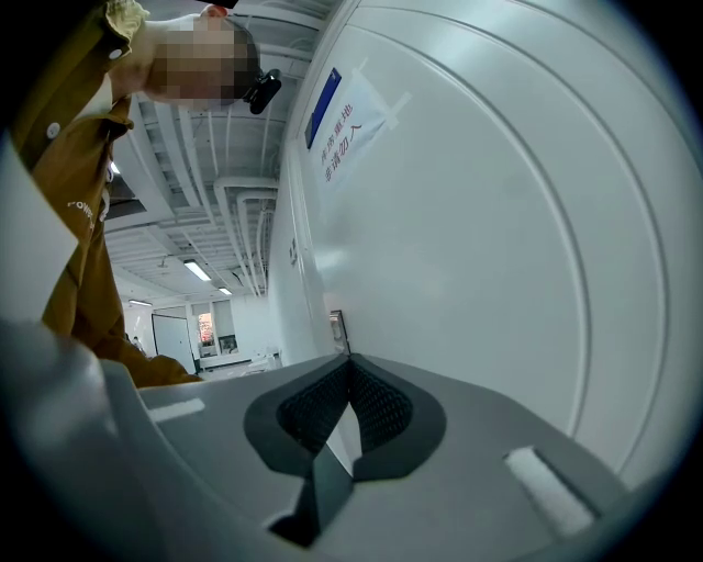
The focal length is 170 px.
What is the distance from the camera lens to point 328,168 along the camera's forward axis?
421 mm

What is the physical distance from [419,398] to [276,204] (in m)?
1.769

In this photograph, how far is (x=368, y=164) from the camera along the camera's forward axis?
0.904ft

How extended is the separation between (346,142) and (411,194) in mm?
259

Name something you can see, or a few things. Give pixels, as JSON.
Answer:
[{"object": "paper notice", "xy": [343, 120]}]

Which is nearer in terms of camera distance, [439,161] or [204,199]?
[439,161]

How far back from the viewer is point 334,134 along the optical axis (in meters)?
0.374

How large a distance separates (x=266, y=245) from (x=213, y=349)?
482.2 cm

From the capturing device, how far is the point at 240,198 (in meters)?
1.316

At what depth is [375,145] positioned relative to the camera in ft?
0.827

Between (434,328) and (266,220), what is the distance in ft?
6.891

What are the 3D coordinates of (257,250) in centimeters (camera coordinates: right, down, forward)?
(-152.2, -42.4, 246.7)

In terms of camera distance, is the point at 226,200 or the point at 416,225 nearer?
the point at 416,225

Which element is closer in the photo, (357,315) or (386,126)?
(386,126)

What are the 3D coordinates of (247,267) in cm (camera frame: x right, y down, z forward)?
(-207.7, -19.4, 300.6)

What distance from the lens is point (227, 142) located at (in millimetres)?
893

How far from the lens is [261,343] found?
453.8 centimetres

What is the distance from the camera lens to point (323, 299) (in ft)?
1.750
